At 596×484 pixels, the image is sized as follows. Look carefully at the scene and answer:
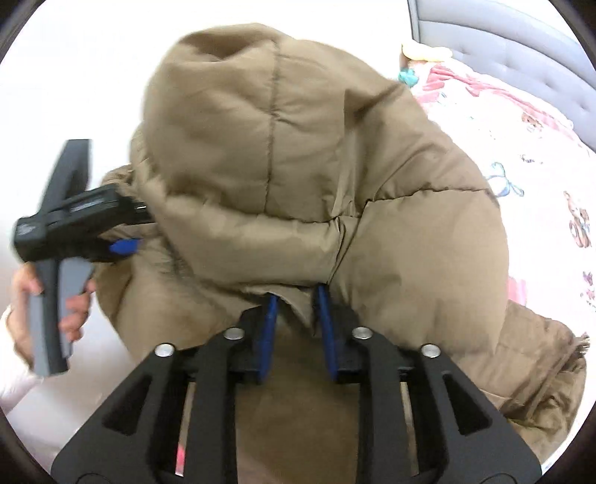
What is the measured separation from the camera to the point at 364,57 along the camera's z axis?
21.17 inches

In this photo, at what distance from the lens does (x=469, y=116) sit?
0.65 meters

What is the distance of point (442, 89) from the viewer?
0.73m

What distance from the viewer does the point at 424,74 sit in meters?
0.76
